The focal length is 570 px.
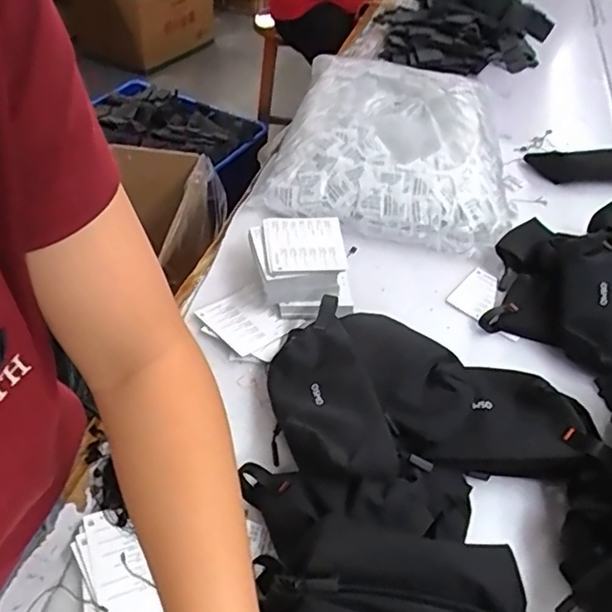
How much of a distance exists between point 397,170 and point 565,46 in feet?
4.82

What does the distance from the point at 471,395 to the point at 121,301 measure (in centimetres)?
37.2

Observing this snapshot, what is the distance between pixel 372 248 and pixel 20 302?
0.56 meters

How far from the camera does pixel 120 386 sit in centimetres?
31.6

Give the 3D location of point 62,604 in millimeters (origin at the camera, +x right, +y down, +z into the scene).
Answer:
(-194, 238, 451)

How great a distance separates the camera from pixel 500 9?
1345mm

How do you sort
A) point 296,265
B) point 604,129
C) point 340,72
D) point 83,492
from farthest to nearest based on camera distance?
point 604,129 → point 340,72 → point 296,265 → point 83,492

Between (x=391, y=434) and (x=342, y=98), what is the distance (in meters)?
0.60

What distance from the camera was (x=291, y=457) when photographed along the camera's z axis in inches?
21.70

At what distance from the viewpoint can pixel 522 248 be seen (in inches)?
30.79

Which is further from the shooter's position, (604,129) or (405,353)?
(604,129)

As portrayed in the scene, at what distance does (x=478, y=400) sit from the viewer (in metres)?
0.57

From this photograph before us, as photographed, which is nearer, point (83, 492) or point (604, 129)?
point (83, 492)

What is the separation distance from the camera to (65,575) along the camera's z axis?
1.537ft

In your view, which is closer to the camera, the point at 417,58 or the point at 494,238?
the point at 494,238

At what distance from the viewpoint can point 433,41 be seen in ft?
4.33

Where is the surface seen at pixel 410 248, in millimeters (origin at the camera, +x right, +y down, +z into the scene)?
(146, -81, 792)

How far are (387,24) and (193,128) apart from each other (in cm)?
73.6

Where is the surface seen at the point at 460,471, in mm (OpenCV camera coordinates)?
(152, 162, 556)

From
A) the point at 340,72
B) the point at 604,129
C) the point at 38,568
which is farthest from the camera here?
the point at 604,129

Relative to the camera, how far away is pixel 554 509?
555 millimetres

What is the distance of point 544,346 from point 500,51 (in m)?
0.97

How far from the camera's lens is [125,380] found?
1.034ft
